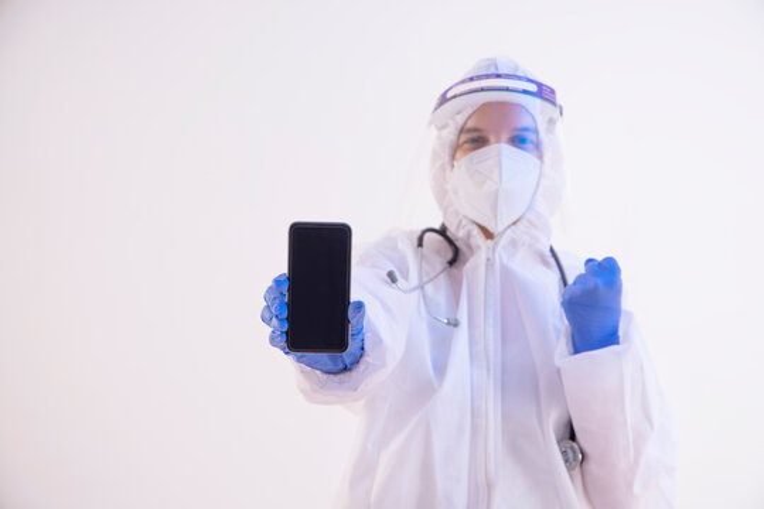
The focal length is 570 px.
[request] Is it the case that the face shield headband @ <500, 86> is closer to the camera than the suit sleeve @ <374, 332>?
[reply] No.
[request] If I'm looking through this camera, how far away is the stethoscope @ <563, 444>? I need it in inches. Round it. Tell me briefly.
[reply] The camera sees the stethoscope @ <563, 444> at a depth of 31 in.
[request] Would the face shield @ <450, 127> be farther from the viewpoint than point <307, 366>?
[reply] Yes.
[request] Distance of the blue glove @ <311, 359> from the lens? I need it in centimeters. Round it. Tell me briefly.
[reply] The blue glove @ <311, 359> has a depth from the camera of 69 cm.
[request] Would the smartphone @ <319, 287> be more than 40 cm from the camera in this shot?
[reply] Yes.
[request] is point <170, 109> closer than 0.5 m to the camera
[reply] No.
